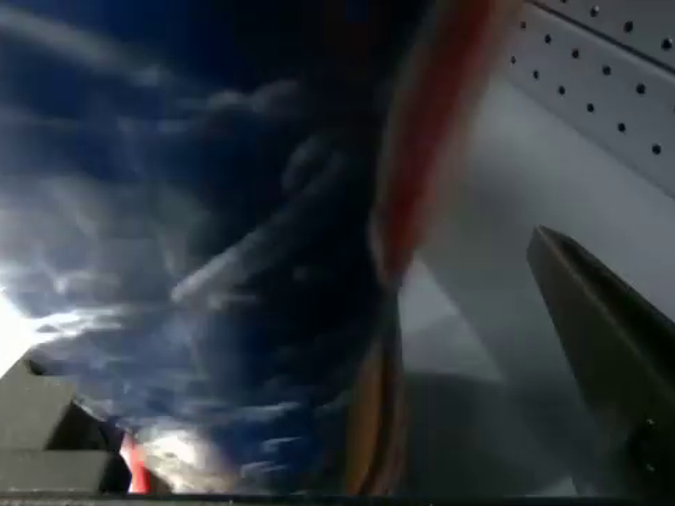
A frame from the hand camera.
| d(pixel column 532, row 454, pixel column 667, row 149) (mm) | 196 |
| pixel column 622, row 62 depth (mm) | 278 |
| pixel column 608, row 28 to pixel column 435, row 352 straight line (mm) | 225 |
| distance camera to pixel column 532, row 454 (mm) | 189 |
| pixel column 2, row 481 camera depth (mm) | 59 |
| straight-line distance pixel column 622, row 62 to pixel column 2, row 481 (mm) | 339 |
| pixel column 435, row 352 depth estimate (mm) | 220 |
